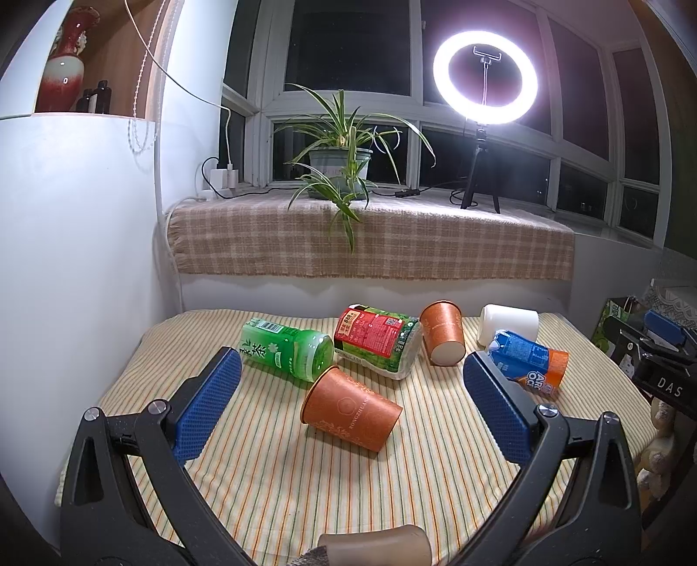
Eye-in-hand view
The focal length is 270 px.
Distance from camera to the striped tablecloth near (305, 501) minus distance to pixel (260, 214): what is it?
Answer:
-11.0 inches
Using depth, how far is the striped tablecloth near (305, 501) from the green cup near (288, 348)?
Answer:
7.0 inches
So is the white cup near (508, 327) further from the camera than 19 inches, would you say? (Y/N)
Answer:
N
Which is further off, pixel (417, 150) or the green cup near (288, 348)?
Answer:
pixel (417, 150)
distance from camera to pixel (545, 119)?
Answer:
40.6 inches
